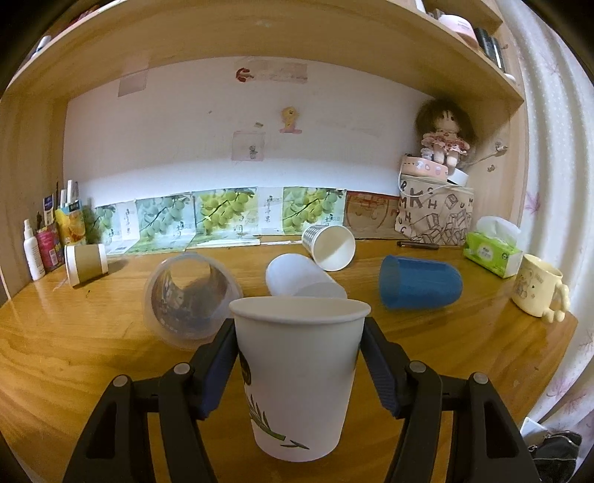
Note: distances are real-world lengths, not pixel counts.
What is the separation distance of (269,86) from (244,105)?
0.07 metres

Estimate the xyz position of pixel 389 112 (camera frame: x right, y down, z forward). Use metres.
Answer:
(0.237, -0.401, 0.482)

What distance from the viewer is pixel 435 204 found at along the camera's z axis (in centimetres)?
45.9

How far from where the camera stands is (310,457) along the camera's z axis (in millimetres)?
90

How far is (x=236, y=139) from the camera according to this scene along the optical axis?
445 mm

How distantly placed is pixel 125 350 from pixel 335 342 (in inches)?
8.43

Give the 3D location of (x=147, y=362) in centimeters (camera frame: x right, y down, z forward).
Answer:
(-14.2, 9.2, 16.3)

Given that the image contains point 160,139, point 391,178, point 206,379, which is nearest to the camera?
point 206,379

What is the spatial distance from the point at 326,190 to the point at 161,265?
45.0 cm

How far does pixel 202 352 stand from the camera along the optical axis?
0.08 meters

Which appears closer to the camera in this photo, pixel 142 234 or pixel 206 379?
pixel 206 379

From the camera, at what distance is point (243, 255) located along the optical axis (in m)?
0.40

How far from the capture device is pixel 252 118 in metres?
0.43

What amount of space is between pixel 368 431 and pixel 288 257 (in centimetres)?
20.1

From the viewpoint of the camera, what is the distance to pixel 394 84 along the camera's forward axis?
1.473ft

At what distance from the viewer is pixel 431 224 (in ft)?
1.57

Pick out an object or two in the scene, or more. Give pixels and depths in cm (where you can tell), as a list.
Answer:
- translucent white cup (293, 277): 22.3 cm
- clear printed tumbler (185, 293)
- white paper cup (300, 375): 8.3 cm

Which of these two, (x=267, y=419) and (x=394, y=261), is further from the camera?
(x=394, y=261)
